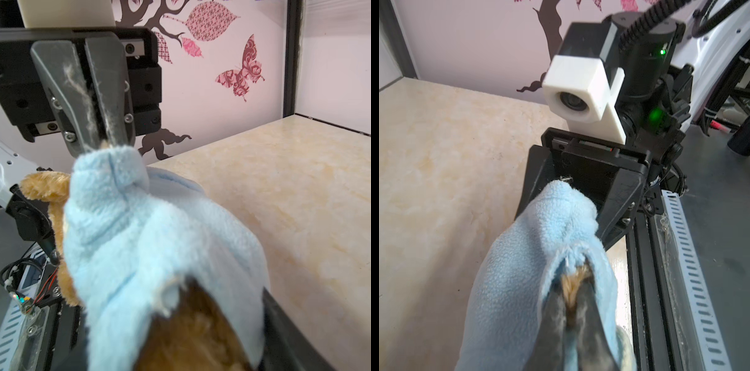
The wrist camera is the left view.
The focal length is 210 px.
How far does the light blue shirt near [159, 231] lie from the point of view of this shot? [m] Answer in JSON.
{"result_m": 0.059}
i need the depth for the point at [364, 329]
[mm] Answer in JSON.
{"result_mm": 228}
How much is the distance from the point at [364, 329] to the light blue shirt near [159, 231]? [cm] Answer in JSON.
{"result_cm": 29.7}
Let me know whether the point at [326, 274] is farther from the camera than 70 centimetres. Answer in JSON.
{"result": false}
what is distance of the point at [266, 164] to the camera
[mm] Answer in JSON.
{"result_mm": 519}
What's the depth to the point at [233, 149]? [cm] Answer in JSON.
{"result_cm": 61.7}
